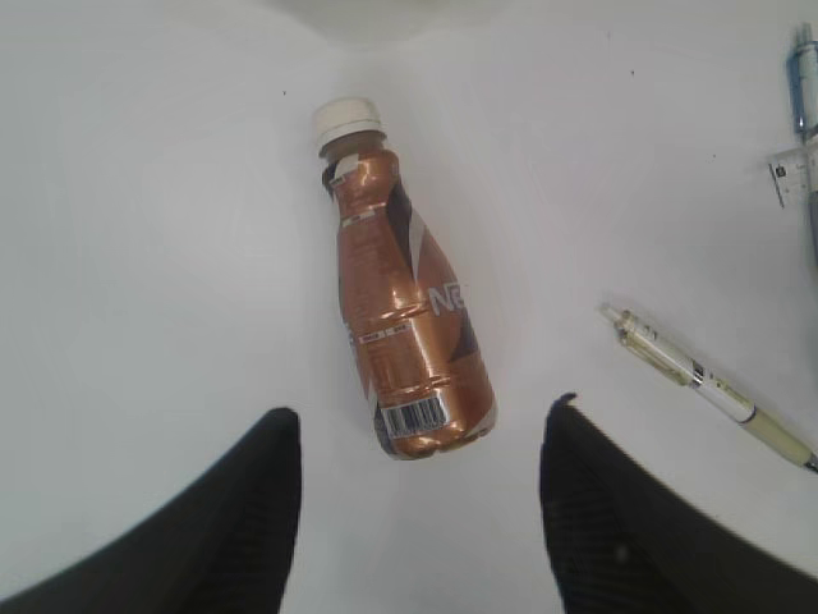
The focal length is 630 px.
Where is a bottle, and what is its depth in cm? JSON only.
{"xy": [424, 377], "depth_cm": 26.7}
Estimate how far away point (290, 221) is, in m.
0.320
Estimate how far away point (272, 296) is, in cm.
31.7
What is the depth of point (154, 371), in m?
0.310
